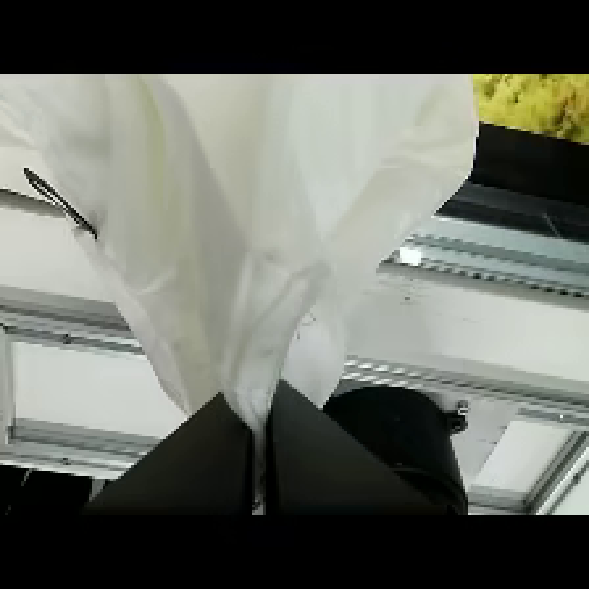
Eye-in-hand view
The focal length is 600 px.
[request] What's the depth to the point at (x=542, y=356), in cm? Use a full sentence.
[reply] The camera is separated from the point at (x=542, y=356) by 43.2 cm.
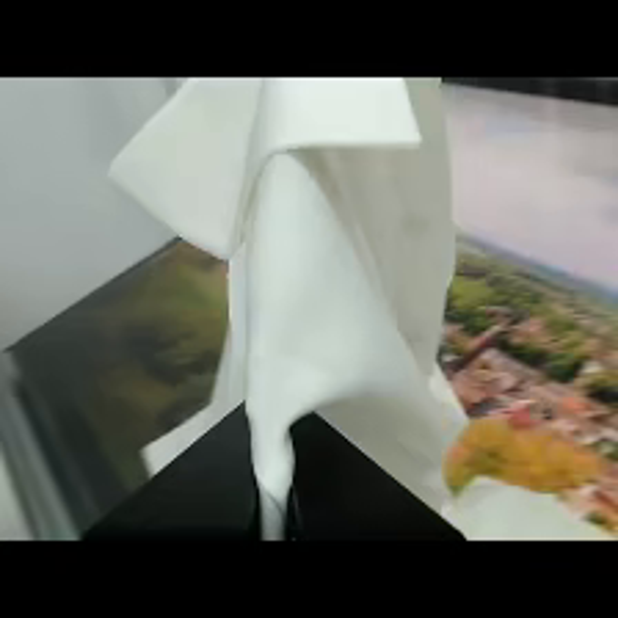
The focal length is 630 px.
[request] What's the depth to the point at (x=106, y=274), in cm? Use a full sentence.
[reply] The camera is separated from the point at (x=106, y=274) by 120.7 cm.
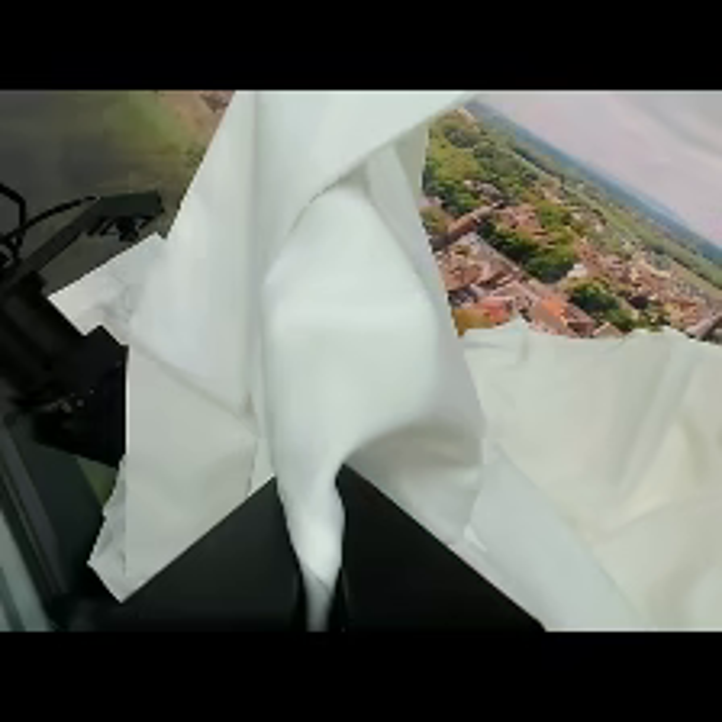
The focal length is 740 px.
[request] What's the depth to the point at (x=507, y=227), in cm? Use a full sentence.
[reply] The camera is separated from the point at (x=507, y=227) by 74.0 cm.
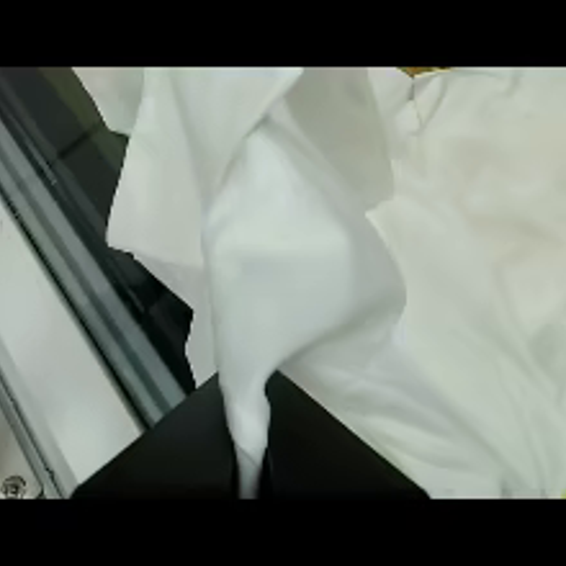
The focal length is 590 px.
[request] What's the depth to the point at (x=19, y=158), in cm? Use a full sentence.
[reply] The camera is separated from the point at (x=19, y=158) by 59.5 cm.
